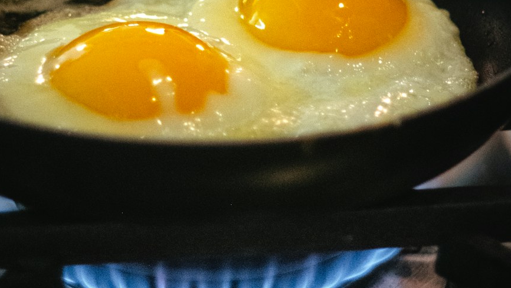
Seen from the camera, the egg yolk at pixel (138, 71) lies at a depth of 301 millimeters.
Based on the photo, the length of the egg yolk at pixel (138, 71) is estimated at 42 millimeters.
As the crow flies, the egg yolk at pixel (138, 71) to the sunny side up egg at pixel (238, 51) is 38 millimeters.
Seen from the camera, the sunny side up egg at pixel (238, 51) lies at a depth of 330 millimeters.
